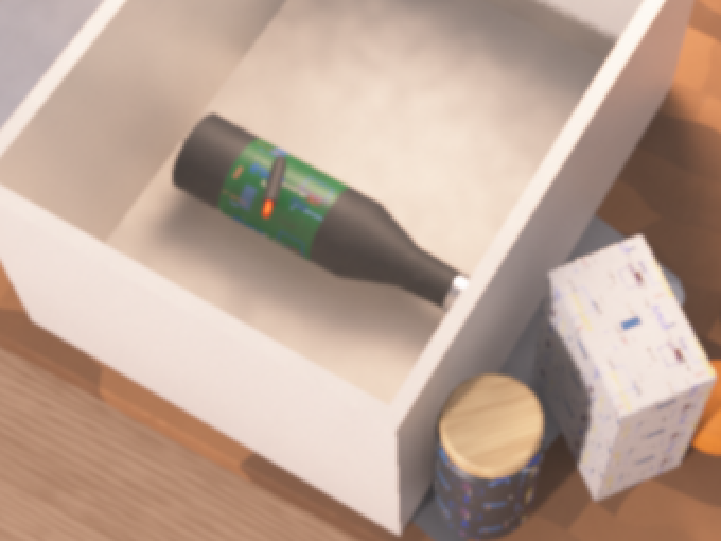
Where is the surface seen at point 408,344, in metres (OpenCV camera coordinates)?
(0.033, 0.052, 1.237)

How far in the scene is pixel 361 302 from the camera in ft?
4.104

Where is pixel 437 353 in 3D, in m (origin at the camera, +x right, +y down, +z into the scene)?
(0.044, 0.047, 1.002)

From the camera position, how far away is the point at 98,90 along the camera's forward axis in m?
1.135

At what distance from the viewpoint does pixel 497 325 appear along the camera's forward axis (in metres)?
1.125

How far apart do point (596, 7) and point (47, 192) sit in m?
0.415

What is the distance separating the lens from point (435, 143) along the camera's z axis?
1299 millimetres

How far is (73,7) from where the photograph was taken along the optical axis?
4.455ft

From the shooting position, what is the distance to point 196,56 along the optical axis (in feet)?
4.097

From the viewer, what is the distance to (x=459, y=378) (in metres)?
1.093

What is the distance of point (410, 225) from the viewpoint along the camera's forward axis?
127.3 cm

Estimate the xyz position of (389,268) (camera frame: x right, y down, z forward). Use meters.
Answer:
(0.020, -0.002, 1.213)

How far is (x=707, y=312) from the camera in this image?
4.076ft
